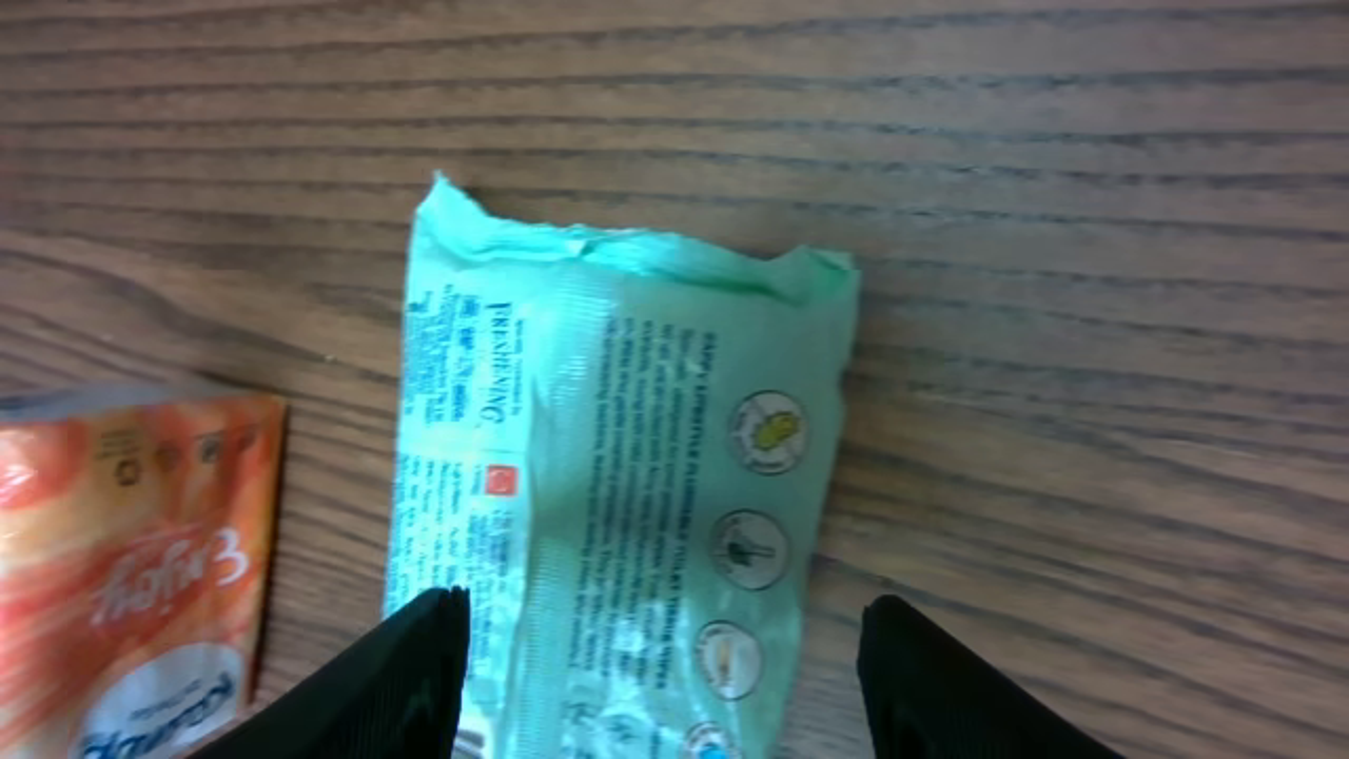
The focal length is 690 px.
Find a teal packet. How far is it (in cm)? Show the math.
Location: (624, 355)
Endpoints: (397, 459), (819, 517)
Span in the image = √((819 - 397)² + (517 - 459)²) = 426 px
Actual span ≈ 7.1 cm
Distance = focal length · actual span / span in the image = 690 · 7.1 / 426 = 11.5 cm
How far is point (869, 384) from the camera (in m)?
0.12
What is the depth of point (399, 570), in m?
0.12
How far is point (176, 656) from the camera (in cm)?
13.2
